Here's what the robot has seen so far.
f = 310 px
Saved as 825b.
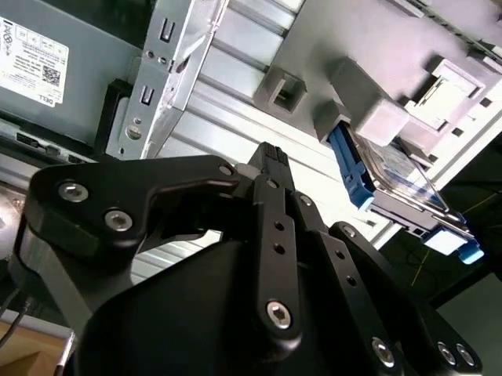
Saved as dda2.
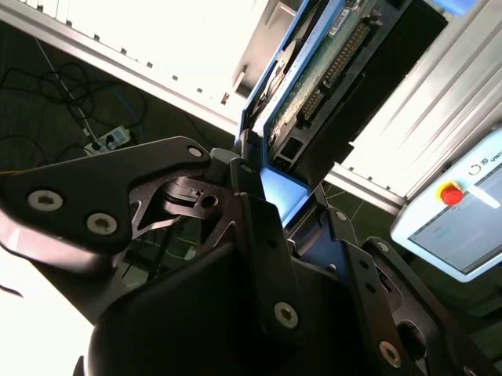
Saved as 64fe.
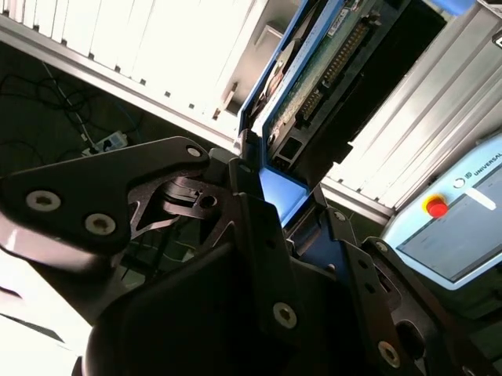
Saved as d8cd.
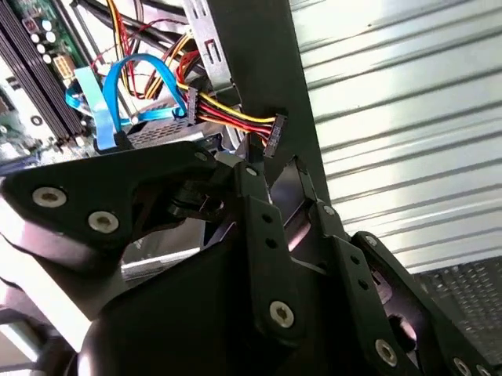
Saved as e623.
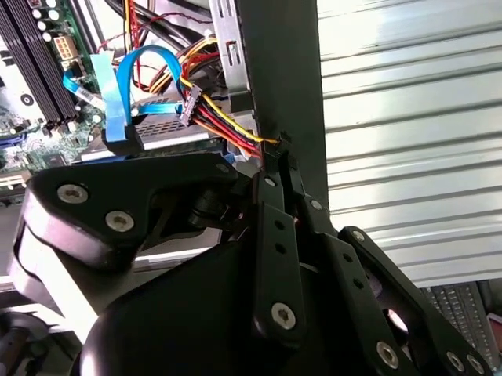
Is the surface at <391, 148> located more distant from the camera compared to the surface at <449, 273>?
No.
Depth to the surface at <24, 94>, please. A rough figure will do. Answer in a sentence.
The estimated depth of the surface at <24, 94> from the camera is 31 cm.
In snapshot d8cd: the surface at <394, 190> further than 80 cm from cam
No.
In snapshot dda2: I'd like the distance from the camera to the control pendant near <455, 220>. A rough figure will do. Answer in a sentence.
Along the camera's viewing axis, the control pendant near <455, 220> is 53 cm out.
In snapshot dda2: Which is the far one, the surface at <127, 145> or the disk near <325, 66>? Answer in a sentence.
Checking the surface at <127, 145> against the disk near <325, 66>, the farther from the camera turns out to be the surface at <127, 145>.
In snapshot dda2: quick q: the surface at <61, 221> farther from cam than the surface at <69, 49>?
No.
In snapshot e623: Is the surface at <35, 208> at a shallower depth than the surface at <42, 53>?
Yes.
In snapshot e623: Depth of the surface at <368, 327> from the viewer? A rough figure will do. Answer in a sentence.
The surface at <368, 327> sits 7 cm from the camera.
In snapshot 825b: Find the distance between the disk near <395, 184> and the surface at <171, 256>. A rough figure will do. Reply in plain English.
Straight-line distance, the disk near <395, 184> to the surface at <171, 256>: 37 cm.
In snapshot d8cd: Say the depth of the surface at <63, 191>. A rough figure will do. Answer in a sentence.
The z-distance from the camera to the surface at <63, 191> is 7 cm.
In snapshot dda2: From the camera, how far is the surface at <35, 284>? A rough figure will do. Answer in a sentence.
The depth at the surface at <35, 284> is 6 cm.
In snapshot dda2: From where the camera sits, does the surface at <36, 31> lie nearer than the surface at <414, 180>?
Yes.
